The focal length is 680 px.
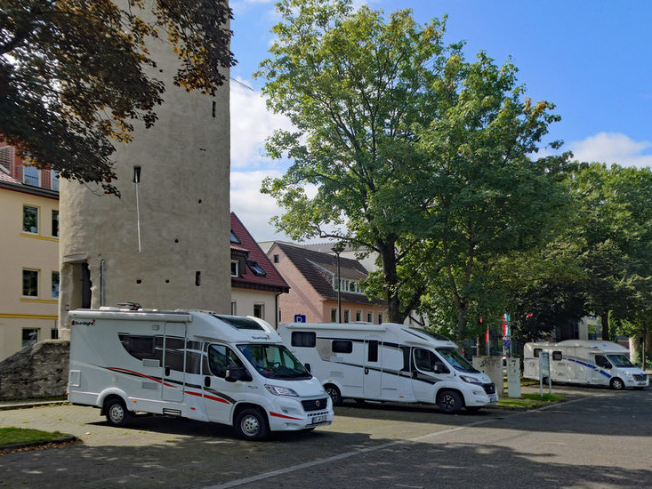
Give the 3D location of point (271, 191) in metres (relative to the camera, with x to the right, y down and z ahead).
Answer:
(-2.36, -2.31, 29.74)

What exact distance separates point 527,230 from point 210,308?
11647 mm

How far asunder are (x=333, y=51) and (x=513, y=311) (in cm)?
1877

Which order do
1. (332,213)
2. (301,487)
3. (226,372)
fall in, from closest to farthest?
(301,487) → (226,372) → (332,213)

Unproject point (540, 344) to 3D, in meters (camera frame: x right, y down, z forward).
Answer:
(12.00, 5.60, 38.19)

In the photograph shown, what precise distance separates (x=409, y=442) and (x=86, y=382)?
7577 mm

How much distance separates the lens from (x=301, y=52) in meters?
28.6

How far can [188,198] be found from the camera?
81.7ft

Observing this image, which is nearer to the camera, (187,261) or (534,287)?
(187,261)

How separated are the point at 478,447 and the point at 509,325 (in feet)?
81.8

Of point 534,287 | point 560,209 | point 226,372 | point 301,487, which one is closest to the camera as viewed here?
point 301,487

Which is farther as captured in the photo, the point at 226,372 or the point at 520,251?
the point at 520,251

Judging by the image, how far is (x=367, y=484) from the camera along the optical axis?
9.42 m

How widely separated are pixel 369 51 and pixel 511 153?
7.30m

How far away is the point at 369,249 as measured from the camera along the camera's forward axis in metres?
30.9

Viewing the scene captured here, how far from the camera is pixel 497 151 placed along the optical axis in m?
22.3

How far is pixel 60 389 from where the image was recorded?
22946mm

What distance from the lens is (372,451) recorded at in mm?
12506

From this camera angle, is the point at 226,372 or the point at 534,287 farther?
the point at 534,287

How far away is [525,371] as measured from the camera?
3797cm

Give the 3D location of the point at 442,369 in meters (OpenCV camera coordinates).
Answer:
(3.39, 3.63, 19.85)

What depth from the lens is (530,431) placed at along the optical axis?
1570 centimetres

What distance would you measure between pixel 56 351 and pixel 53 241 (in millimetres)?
15097
